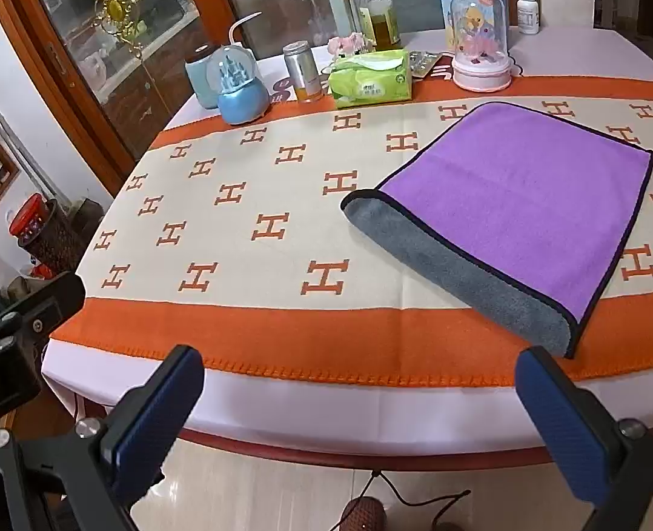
What depth does the camera see the spot at pixel (307,393) at?
Approximately 0.336 meters
Please report the distance between the lens and the spot at pixel (291,264).
Approximately 0.431 meters
How big is the depth gap between the spot at pixel (242,116) and the spot at pixel (626,400)?
Approximately 0.424 meters
i need the depth for the spot at pixel (344,367)
Approximately 0.340 meters
How far is the spot at pixel (552,244) from me, looking through this camera?
Approximately 0.340 meters
Can you estimate how far the spot at pixel (344,367) is from the spot at pixel (242,116)?
Approximately 0.523 meters
If you stretched a string from the spot at pixel (626,400) straight to the spot at pixel (291,264), how long would it be?
Approximately 0.382 meters
